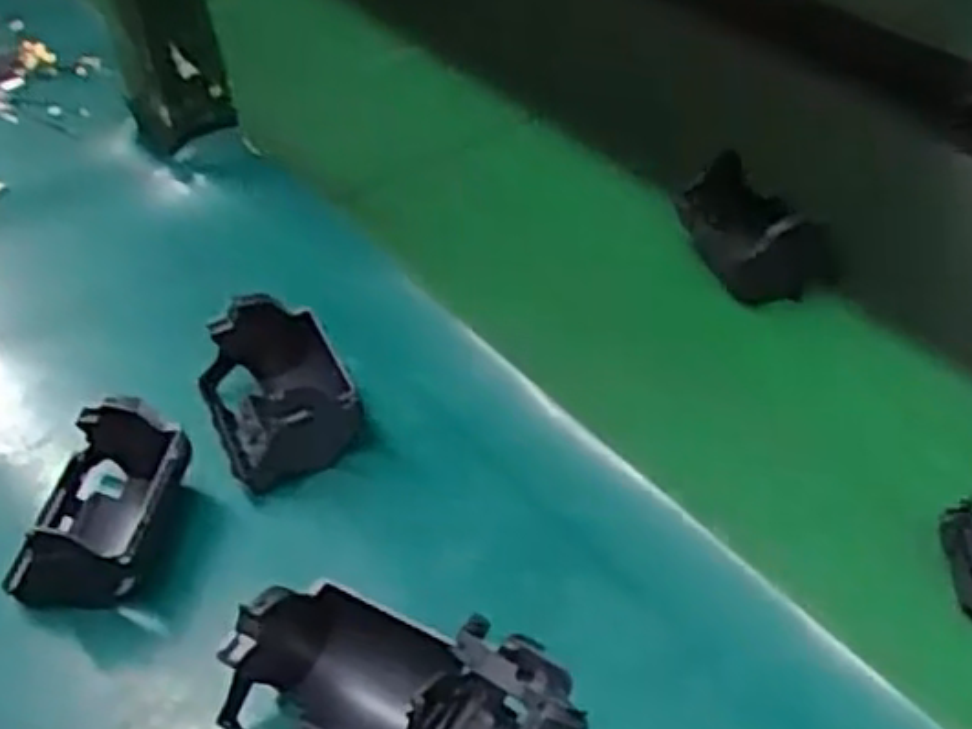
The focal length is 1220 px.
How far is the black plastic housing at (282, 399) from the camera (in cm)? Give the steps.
Opposite edges: (240, 296), (313, 475)
True span: about 7.5 cm
Span in the image = sqrt((313 - 240)^2 + (475 - 296)^2) = 193 px
Distance from the camera = focal length * true span / span in the image = 1220 * 7.5 / 193 = 47.4 cm
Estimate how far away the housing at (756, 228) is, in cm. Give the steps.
Opposite edges: (708, 164), (830, 282)
True span: about 7.7 cm
Span in the image = sqrt((830 - 708)^2 + (282 - 164)^2) = 170 px
Distance from the camera = focal length * true span / span in the image = 1220 * 7.7 / 170 = 55.3 cm
